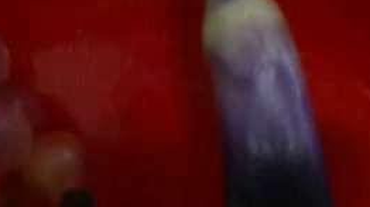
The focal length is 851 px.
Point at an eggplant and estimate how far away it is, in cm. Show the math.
Location: (272, 180)
Edges: (222, 142), (318, 135)
Apparent span = sqrt((318 - 222)**2 + (142 - 135)**2) = 96 px
True span ~ 2.5 cm
Depth = focal length * true span / apparent span = 851 * 2.5 / 96 = 22.2 cm
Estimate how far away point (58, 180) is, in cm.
23.0
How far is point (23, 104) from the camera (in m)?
0.23
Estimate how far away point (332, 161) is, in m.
0.26
